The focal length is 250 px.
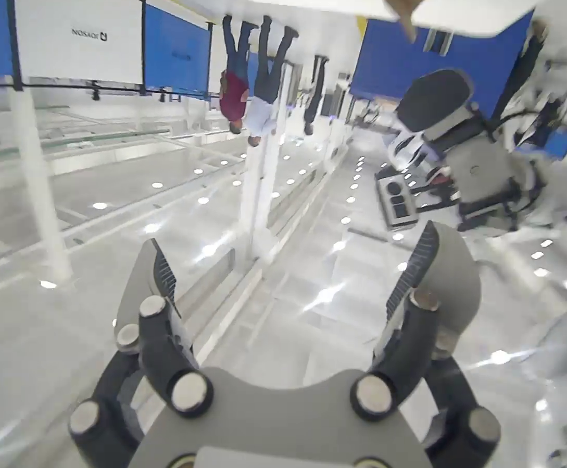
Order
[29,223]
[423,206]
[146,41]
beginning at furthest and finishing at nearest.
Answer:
[29,223] > [146,41] > [423,206]

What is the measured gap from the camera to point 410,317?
0.072m

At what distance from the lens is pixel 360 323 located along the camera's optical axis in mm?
4433

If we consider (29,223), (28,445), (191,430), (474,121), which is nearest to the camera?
(191,430)

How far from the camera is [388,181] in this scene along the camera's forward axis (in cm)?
30.8

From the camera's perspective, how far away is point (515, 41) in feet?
2.749

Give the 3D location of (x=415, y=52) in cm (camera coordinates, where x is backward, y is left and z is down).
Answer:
(-97.6, -54.6, -74.1)

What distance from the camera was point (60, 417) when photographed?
2578 millimetres

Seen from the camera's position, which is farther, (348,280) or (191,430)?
(348,280)

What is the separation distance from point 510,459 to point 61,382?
5.507 metres

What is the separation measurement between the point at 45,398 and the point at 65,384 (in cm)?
23.5

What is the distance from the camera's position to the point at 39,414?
251.8 cm

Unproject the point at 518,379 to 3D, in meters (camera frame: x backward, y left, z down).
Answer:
(-3.436, -3.345, 2.061)

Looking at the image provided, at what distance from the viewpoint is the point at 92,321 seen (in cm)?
333.5

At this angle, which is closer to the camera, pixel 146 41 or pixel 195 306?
pixel 146 41

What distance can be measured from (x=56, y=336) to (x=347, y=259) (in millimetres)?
5066

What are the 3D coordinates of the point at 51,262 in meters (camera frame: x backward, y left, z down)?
(-3.381, 3.340, 0.416)

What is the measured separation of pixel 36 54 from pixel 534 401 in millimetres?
7154

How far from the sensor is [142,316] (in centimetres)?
7.8

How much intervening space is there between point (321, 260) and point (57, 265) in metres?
4.648

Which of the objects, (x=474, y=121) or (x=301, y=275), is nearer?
(x=474, y=121)

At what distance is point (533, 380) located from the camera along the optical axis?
11.154 feet

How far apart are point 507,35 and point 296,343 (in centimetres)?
426.8
